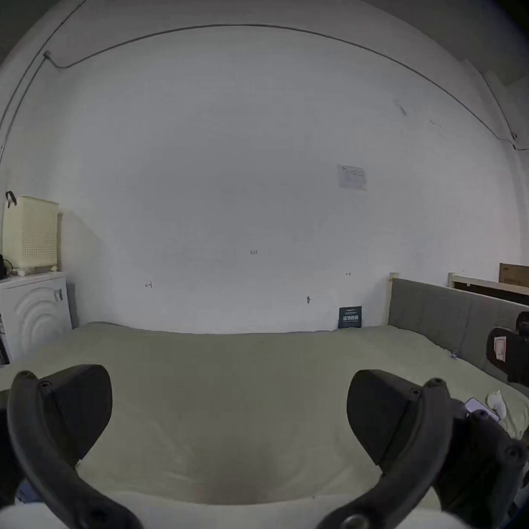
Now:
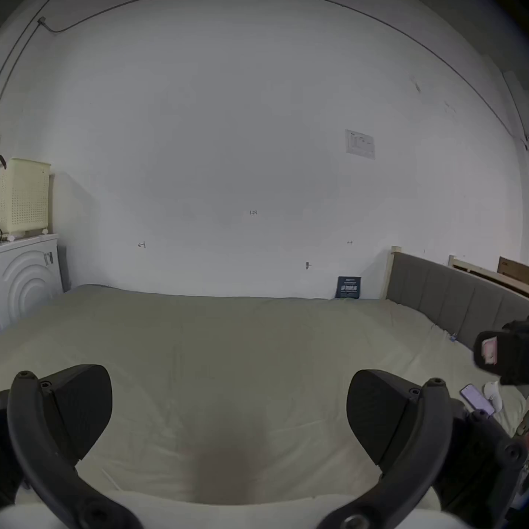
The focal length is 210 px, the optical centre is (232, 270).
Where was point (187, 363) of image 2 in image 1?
[196, 397]
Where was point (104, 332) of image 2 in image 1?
[115, 369]
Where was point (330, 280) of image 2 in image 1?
[332, 312]
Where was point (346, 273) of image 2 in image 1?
[347, 303]
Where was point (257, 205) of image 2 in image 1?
[257, 245]
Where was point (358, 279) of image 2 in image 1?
[359, 308]
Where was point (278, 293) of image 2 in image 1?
[281, 327]
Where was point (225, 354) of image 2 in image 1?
[231, 388]
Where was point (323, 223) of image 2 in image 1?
[321, 257]
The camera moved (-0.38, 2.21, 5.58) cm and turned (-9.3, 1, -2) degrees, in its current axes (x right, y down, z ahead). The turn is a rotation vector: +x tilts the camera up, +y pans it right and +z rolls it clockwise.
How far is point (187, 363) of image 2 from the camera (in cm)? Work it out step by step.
In image 1: (196, 397)
Lens distortion: too large to triangulate
Estimated depth ≈ 56.7 cm
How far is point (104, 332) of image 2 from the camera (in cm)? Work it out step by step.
In image 1: (115, 369)
Lens distortion: too large to triangulate
Estimated depth ≈ 66.2 cm
